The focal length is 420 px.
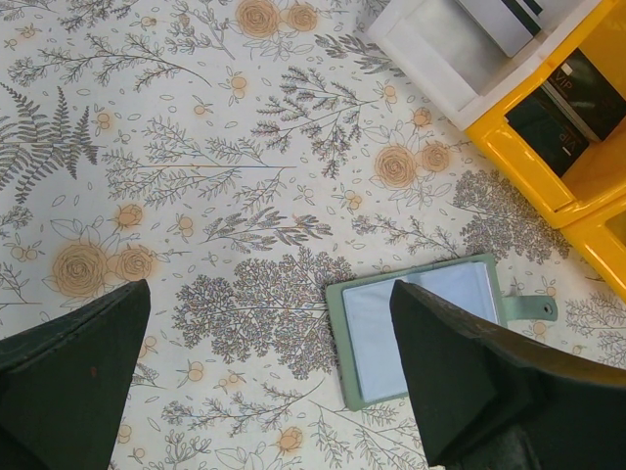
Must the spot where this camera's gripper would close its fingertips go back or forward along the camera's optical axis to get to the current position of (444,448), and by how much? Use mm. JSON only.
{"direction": "back", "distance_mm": 42}

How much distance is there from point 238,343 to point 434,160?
239mm

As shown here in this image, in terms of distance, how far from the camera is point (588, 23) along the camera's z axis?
35.5 centimetres

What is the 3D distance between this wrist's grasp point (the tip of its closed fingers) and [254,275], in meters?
0.198

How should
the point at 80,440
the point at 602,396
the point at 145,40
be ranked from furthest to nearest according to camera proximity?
the point at 145,40 > the point at 80,440 > the point at 602,396

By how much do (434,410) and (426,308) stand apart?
0.088 feet

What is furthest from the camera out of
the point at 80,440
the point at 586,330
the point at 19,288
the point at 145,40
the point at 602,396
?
the point at 586,330

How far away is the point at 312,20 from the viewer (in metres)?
0.385

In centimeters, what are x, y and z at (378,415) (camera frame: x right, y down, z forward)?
(5.3, 15.0, 35.2)

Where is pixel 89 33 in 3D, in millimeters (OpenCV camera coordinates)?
(-187, -168, 336)

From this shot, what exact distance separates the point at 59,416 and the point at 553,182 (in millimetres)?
392

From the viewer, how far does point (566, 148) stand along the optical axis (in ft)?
1.393

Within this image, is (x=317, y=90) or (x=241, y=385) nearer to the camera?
(x=241, y=385)

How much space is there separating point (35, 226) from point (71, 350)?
27.5 centimetres

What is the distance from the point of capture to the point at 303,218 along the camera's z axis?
359 mm

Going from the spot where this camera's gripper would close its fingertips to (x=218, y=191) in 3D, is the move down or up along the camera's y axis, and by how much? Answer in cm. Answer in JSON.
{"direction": "up", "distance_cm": 5.6}

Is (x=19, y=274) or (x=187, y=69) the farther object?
(x=187, y=69)

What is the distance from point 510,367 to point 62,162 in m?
0.345

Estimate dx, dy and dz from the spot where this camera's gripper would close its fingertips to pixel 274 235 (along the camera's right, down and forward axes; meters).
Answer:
(-0.018, -0.020, 0.202)

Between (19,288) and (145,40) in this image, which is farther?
(145,40)

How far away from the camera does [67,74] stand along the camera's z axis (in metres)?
0.328

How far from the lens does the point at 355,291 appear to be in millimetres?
353

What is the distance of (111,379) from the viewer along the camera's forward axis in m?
0.108

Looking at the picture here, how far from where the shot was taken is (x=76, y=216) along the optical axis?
31.5cm

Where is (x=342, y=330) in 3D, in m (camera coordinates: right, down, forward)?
(0.024, 0.078, 0.348)

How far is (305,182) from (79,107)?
0.195 metres

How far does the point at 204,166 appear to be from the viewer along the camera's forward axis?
1.130 feet
